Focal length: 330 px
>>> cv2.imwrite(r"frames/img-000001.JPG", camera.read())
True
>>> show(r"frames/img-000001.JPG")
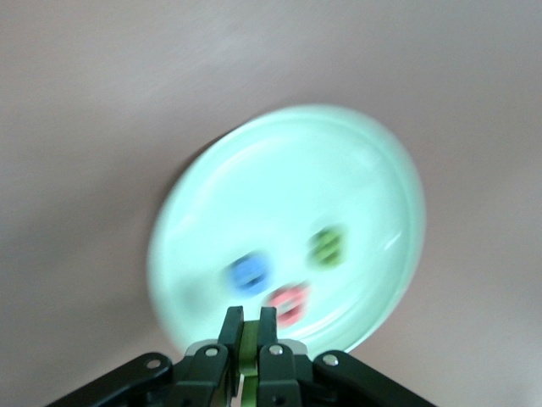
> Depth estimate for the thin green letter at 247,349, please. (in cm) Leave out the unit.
13.2
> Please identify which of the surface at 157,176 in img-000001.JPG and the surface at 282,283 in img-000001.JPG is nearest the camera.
surface at 157,176 in img-000001.JPG
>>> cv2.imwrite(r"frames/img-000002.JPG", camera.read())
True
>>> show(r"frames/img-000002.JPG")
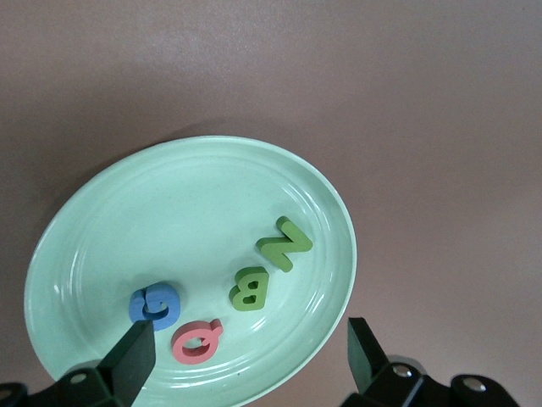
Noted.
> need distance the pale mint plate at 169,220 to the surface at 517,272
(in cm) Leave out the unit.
35.9
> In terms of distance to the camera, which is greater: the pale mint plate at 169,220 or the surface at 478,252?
surface at 478,252
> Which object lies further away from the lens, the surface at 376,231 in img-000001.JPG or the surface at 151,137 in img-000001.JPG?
surface at 376,231 in img-000001.JPG
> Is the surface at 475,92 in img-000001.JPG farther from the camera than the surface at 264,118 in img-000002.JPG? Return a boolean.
true
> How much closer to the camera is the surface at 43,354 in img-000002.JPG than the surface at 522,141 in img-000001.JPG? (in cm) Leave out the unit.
12.9
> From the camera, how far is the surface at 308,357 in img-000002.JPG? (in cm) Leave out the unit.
24.8
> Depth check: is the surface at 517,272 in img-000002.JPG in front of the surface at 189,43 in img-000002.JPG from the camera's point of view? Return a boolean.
false
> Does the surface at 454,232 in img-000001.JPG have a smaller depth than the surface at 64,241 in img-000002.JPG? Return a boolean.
false
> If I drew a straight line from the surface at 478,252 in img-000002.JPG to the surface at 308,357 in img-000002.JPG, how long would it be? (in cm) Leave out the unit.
19.6
